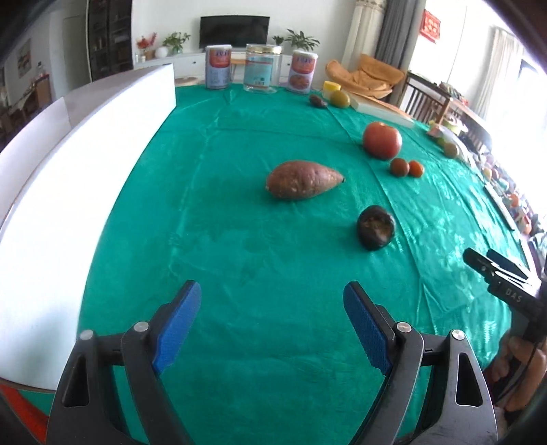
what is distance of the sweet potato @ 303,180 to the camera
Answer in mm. The sweet potato @ 303,180 sits about 193 millimetres away.
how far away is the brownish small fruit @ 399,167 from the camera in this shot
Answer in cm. It's roughly 27.3 centimetres from the lens.
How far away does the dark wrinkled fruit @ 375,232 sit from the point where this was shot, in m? I'd say 0.181 metres.
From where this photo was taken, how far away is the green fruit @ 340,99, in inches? 17.1 inches.
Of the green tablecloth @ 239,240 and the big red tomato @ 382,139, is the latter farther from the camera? Yes.
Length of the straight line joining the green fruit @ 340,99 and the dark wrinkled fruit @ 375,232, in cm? I get 41.2 centimetres.
